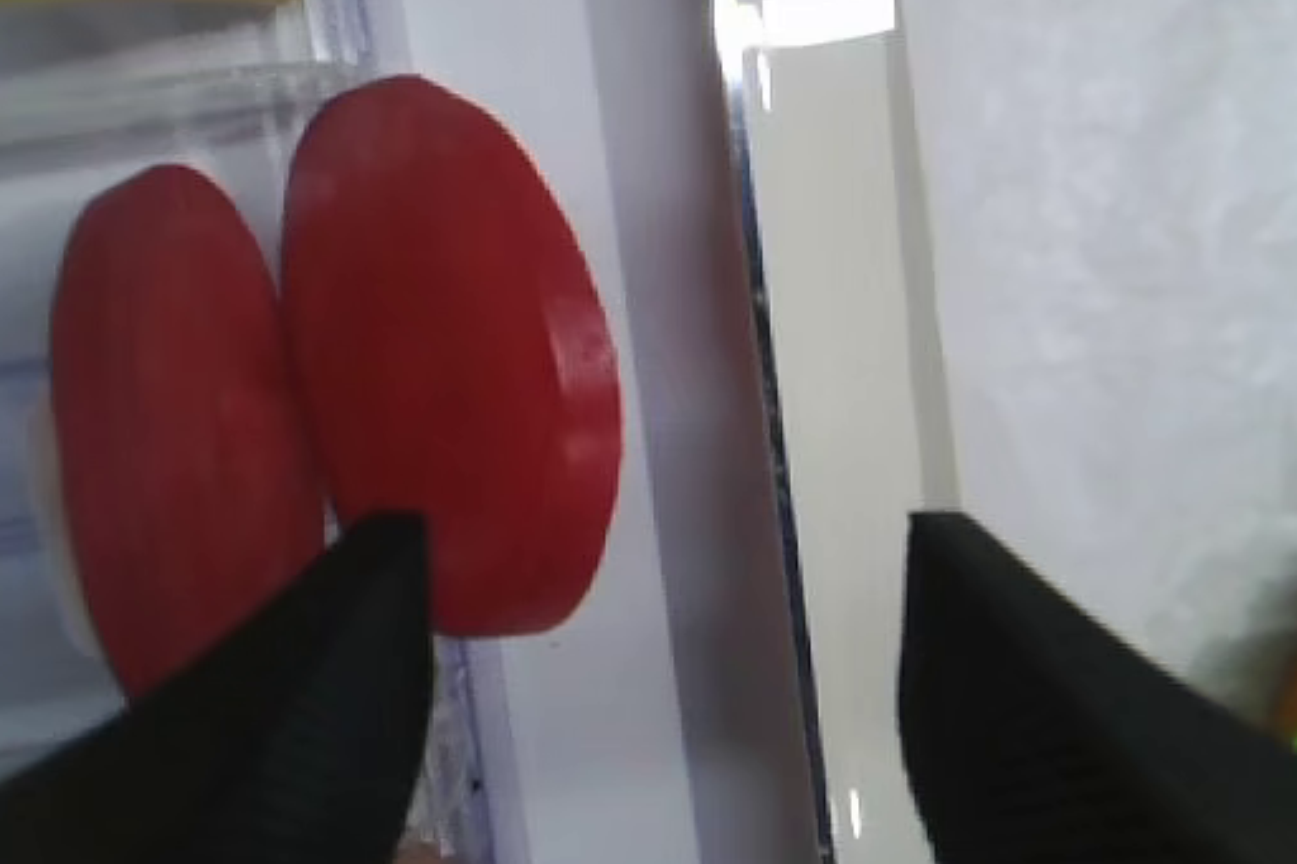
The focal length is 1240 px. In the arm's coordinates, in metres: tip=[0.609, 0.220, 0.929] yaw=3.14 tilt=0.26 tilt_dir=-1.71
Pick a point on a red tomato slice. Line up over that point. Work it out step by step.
Red tomato slice: at (444, 320)
Spot straight below the gripper: (643, 400)
Gap right in the image ≈ -0.027 m
Gap up in the image ≈ 0.022 m
Image right, in the arm's axes = (cos(yaw), sin(yaw)) = (cos(3.14), sin(3.14)) = (-1.000, 0.002)
Image up, in the arm's axes = (-sin(yaw), cos(yaw)) = (-0.002, -1.000)
Move = gap right × image right + gap up × image up = -0.027 × (-1.000, 0.002) + 0.022 × (-0.002, -1.000) = (0.027, -0.022) m
Goal = tip + move = (0.609, 0.220) + (0.027, -0.022) = (0.636, 0.198) m
Length of the move = √(0.027² + (-0.022)²) = 0.035 m
Already lined up (within 0.02 m)? 0.035 ≥ 0.02, so no
